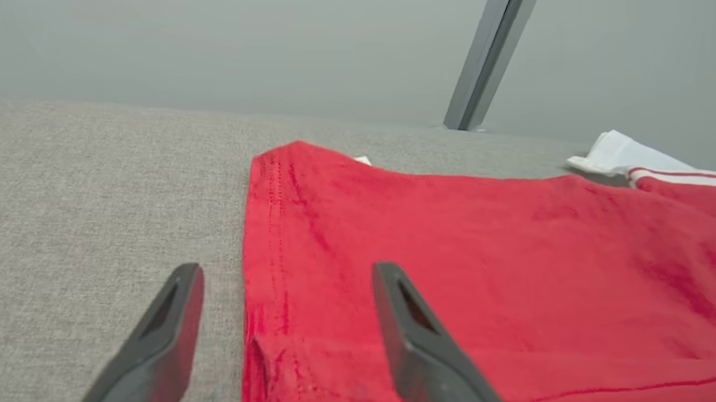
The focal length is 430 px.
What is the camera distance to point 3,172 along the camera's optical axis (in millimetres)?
208

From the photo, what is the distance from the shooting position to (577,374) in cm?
15.0

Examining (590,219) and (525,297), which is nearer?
(525,297)

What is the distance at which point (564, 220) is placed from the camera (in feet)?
0.813

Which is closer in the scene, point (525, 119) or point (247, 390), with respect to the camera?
point (247, 390)

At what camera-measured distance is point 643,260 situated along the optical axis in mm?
228

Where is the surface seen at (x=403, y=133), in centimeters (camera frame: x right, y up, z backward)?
(3.4, 5.2, -35.0)

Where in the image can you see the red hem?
(299, 260)

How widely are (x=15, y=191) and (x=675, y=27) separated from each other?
797mm

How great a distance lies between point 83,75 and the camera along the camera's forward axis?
532 mm

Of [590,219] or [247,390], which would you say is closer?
[247,390]

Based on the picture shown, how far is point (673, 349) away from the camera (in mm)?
186

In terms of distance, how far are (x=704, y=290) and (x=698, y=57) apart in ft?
2.089

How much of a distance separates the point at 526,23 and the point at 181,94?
0.469 m

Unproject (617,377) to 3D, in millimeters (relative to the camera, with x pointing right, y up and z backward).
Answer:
(87, -60, -151)

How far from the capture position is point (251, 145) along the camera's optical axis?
281 millimetres

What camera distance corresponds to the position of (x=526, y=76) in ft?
2.219

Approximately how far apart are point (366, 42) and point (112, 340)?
0.522 meters
